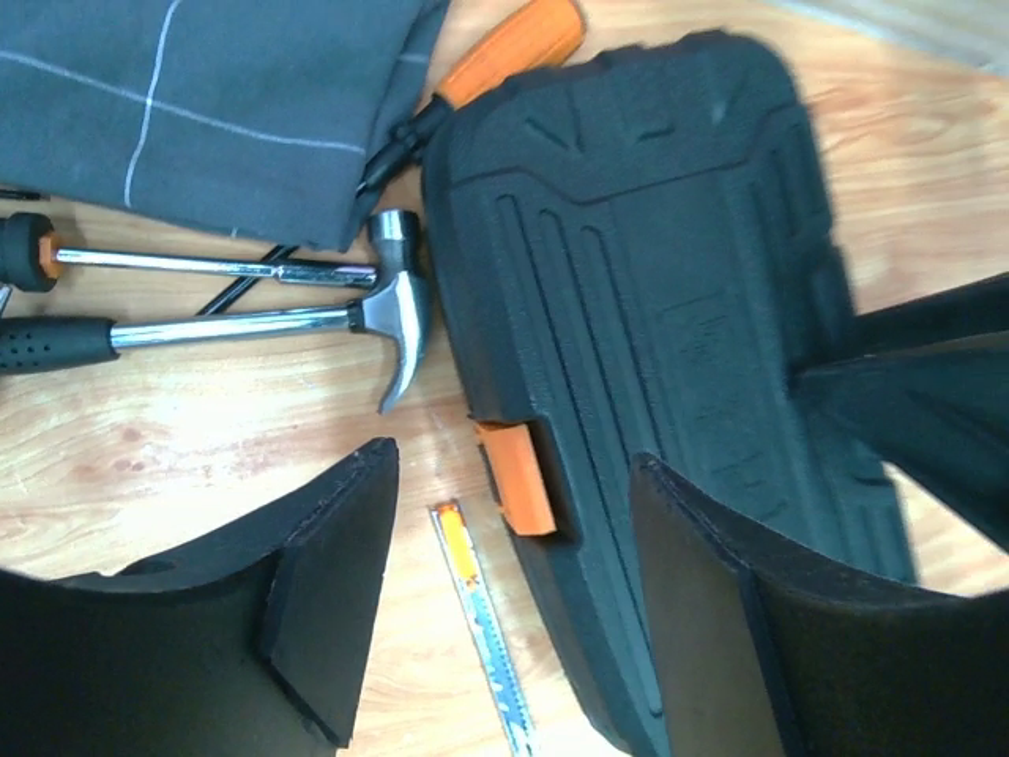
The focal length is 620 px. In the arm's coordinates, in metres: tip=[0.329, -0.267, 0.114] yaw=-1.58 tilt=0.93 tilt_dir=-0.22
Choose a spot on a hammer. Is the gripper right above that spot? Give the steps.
Hammer: pixel (316, 322)
Where the gripper would land: (445, 436)
Offset right in the image ≈ -0.050 m
Offset up in the image ≈ 0.041 m
Image right, in the arm's axes = (cos(yaw), sin(yaw)) = (cos(-1.58), sin(-1.58)) = (-0.009, -1.000)
Image up, in the arm's axes = (-sin(yaw), cos(yaw)) = (1.000, -0.009)
Move = offset right × image right + offset up × image up = -0.050 × (-0.009, -1.000) + 0.041 × (1.000, -0.009) = (0.041, 0.050) m
Goal = tip + move = (0.329, -0.267) + (0.041, 0.050) = (0.370, -0.217) m
Length of the move = √(0.041² + 0.050²) = 0.065 m
Lined up (within 0.02 m)? 0.065 ≥ 0.02, so no
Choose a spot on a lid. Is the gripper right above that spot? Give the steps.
Lid: pixel (664, 316)
Where the gripper would land: (445, 436)
Offset right in the image ≈ 0.059 m
Offset up in the image ≈ 0.043 m
Image right, in the arm's axes = (cos(yaw), sin(yaw)) = (cos(-1.58), sin(-1.58)) = (-0.009, -1.000)
Image up, in the arm's axes = (-sin(yaw), cos(yaw)) = (1.000, -0.009)
Move = offset right × image right + offset up × image up = 0.059 × (-0.009, -1.000) + 0.043 × (1.000, -0.009) = (0.042, -0.059) m
Goal = tip + move = (0.329, -0.267) + (0.042, -0.059) = (0.371, -0.326) m
Length of the move = √(0.042² + (-0.059)²) = 0.072 m
Lined up (within 0.02 m)? 0.072 ≥ 0.02, so no
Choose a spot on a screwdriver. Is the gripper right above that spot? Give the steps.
Screwdriver: pixel (189, 267)
Where the gripper would land: (445, 436)
Offset right in the image ≈ -0.092 m
Offset up in the image ≈ 0.057 m
Image right, in the arm's axes = (cos(yaw), sin(yaw)) = (cos(-1.58), sin(-1.58)) = (-0.009, -1.000)
Image up, in the arm's axes = (-sin(yaw), cos(yaw)) = (1.000, -0.009)
Move = offset right × image right + offset up × image up = -0.092 × (-0.009, -1.000) + 0.057 × (1.000, -0.009) = (0.058, 0.091) m
Goal = tip + move = (0.329, -0.267) + (0.058, 0.091) = (0.387, -0.176) m
Length of the move = √(0.058² + 0.091²) = 0.108 m
Lined up (within 0.02 m)? 0.108 ≥ 0.02, so no
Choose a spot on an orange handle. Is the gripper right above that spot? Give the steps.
Orange handle: pixel (514, 48)
Where the gripper would land: (445, 436)
Offset right in the image ≈ 0.017 m
Offset up in the image ≈ 0.144 m
Image right, in the arm's axes = (cos(yaw), sin(yaw)) = (cos(-1.58), sin(-1.58)) = (-0.009, -1.000)
Image up, in the arm's axes = (-sin(yaw), cos(yaw)) = (1.000, -0.009)
Move = offset right × image right + offset up × image up = 0.017 × (-0.009, -1.000) + 0.144 × (1.000, -0.009) = (0.144, -0.018) m
Goal = tip + move = (0.329, -0.267) + (0.144, -0.018) = (0.473, -0.285) m
Length of the move = √(0.144² + (-0.018)²) = 0.145 m
Lined up (within 0.02 m)? 0.145 ≥ 0.02, so no
